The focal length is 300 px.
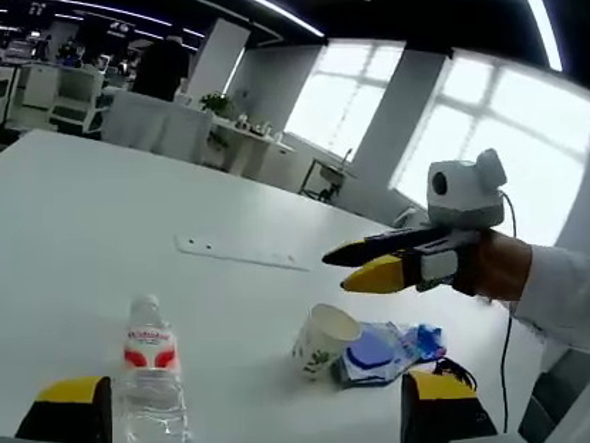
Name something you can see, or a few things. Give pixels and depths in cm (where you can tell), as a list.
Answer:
- long white power strip (239,254): 56.6 cm
- large white worktop (36,237): 31.0 cm
- clear water bottle (148,386)
- paper cup (323,340): 31.9 cm

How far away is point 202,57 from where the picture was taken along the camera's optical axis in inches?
196.68

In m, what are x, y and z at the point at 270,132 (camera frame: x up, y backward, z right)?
(1.175, -3.828, -0.298)

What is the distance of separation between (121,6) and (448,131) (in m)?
5.630

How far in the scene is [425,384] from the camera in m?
0.093

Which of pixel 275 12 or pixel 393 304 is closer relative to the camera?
pixel 393 304

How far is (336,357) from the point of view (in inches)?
13.15

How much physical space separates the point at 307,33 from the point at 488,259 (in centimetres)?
538.2

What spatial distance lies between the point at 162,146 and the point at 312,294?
909 mm

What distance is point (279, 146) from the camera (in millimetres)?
3525

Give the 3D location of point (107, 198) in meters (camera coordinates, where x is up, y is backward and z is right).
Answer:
(0.054, -0.514, -0.372)

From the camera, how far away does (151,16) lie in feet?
13.883

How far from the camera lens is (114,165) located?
2.247ft

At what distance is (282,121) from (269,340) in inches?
192.63

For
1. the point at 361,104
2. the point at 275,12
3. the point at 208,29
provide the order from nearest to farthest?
the point at 361,104 → the point at 275,12 → the point at 208,29

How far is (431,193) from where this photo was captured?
288 millimetres

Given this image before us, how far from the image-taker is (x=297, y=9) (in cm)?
390.2

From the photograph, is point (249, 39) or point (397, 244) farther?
point (249, 39)
